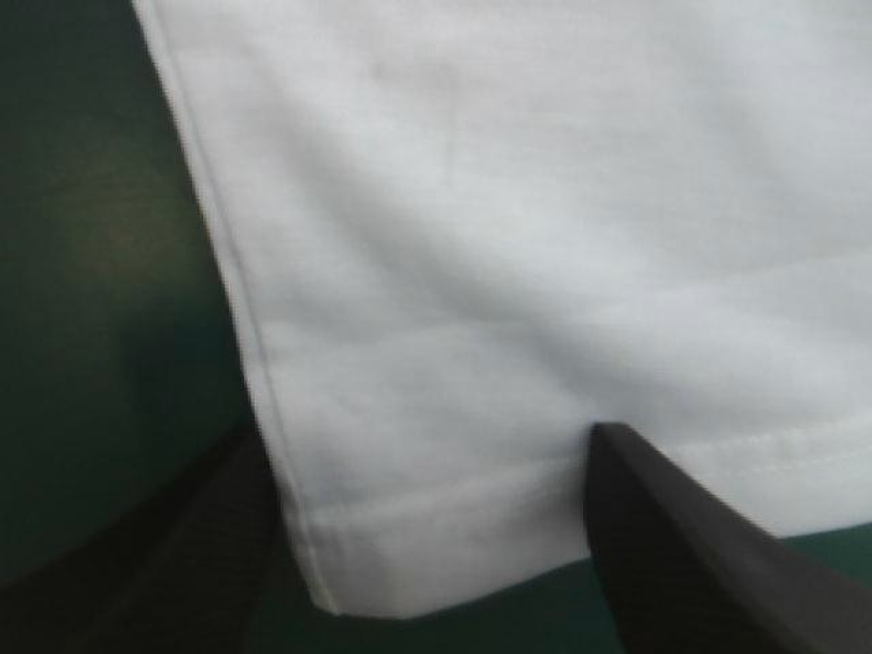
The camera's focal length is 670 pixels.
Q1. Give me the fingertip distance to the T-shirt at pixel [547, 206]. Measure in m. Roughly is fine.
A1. 0.05 m.

